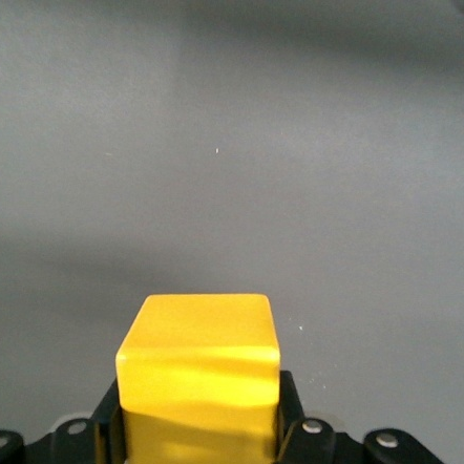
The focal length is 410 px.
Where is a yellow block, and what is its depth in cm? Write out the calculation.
Pixel: (197, 356)
Edge pixels: (119, 388), (278, 388)
Size in the image = 278 - 119 = 159 px
Actual size ≈ 5.1 cm
Depth = focal length × actual size / size in the image = 410 × 5.1 / 159 = 13.2 cm
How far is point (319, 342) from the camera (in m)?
0.505
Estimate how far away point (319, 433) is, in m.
0.112
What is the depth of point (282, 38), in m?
0.434
